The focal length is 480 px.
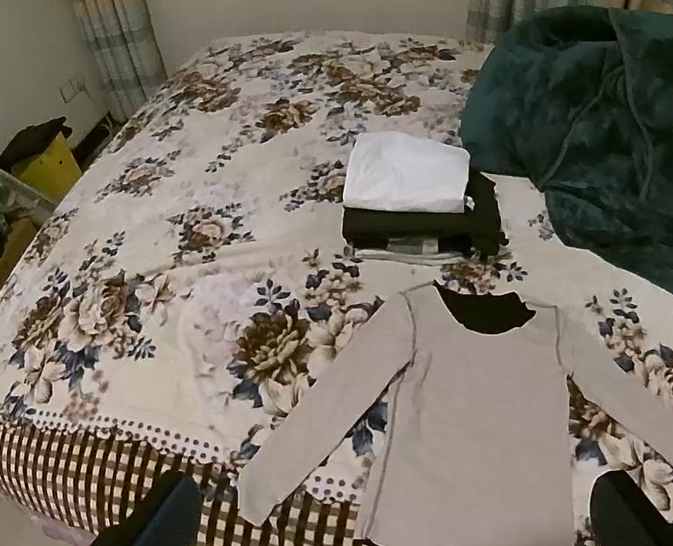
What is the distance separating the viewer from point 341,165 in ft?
3.630

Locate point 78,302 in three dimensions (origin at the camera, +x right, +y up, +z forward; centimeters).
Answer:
(-55.3, -4.8, 90.9)

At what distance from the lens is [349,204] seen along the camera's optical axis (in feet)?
2.716

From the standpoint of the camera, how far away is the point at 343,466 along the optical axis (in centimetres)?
65.3

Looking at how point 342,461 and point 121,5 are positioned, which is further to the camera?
point 121,5

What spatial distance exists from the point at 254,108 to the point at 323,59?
1.123 feet

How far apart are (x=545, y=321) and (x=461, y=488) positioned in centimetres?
34.8

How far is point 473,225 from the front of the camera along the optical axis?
80.5cm

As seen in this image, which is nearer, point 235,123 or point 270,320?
point 270,320

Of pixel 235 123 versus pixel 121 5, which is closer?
pixel 235 123

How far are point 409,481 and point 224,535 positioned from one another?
0.936 ft

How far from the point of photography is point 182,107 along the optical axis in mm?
1404

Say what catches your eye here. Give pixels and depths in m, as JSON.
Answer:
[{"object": "small grey long-sleeved shirt", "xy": [471, 421], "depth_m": 0.670}, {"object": "floral bed", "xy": [157, 243], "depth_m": 0.993}, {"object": "dark green blanket", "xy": [630, 142], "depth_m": 0.921}]

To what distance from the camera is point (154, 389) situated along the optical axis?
0.757 m

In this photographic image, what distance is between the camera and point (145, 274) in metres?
0.934

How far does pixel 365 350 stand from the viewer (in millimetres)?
778

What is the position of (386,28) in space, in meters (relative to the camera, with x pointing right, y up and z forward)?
(0.177, 1.012, 1.763)

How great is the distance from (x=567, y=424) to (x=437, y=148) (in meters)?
0.526
